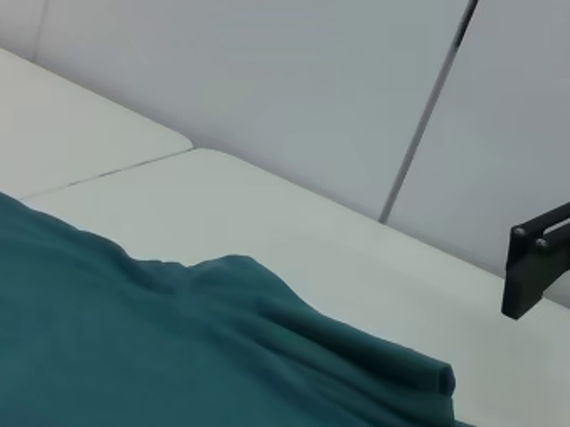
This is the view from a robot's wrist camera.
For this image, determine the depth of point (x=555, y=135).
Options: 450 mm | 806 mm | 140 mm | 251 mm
806 mm
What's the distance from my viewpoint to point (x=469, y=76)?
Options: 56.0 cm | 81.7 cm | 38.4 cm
81.7 cm
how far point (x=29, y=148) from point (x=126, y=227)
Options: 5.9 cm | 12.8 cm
12.8 cm
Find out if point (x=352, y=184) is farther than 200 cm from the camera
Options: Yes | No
No
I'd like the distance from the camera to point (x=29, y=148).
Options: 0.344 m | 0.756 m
0.756 m
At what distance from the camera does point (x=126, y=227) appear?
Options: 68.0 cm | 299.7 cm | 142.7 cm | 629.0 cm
68.0 cm
